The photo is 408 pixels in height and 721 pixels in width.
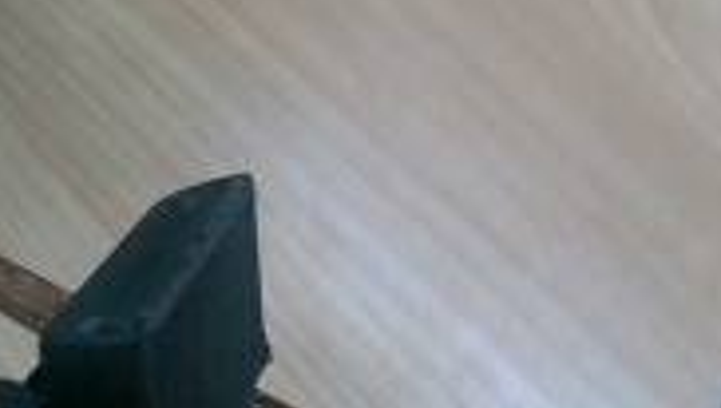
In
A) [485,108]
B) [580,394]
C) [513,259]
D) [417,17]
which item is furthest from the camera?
[417,17]

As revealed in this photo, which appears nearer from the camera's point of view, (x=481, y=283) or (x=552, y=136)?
(x=481, y=283)

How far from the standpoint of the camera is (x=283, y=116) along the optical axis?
0.872 ft

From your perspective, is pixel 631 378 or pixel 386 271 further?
pixel 386 271

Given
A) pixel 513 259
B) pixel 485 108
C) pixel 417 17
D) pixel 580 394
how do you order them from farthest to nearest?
pixel 417 17 > pixel 485 108 > pixel 513 259 > pixel 580 394

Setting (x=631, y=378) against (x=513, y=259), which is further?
(x=513, y=259)

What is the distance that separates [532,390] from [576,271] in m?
0.04

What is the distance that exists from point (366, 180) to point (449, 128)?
30mm

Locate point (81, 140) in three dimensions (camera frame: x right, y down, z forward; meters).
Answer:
(-0.083, -0.019, 0.269)

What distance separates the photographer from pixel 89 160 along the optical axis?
10.43 inches

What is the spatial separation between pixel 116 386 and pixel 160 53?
227 millimetres

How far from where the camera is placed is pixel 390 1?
286 millimetres

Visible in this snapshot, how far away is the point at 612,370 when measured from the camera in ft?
0.70

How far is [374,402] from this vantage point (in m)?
0.22

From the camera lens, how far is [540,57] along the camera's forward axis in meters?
0.27

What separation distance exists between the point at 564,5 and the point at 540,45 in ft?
0.06

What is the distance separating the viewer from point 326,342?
0.743 ft

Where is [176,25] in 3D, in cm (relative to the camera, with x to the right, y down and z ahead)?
(-6.0, -5.9, 29.0)

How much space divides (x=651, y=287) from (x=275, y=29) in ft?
0.47

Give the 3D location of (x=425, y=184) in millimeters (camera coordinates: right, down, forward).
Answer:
(19, -6, 248)

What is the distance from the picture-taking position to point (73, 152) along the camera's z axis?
0.877 feet

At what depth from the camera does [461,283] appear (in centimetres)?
23.1

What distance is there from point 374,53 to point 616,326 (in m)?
0.12
